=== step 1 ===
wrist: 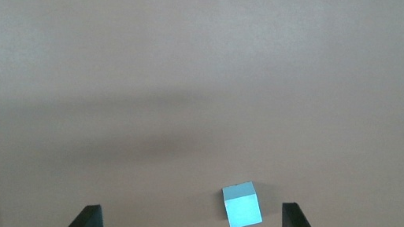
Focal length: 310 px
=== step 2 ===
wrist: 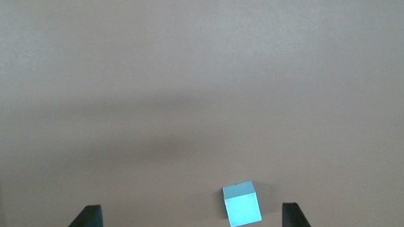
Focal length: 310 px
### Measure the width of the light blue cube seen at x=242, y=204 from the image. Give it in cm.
6.3

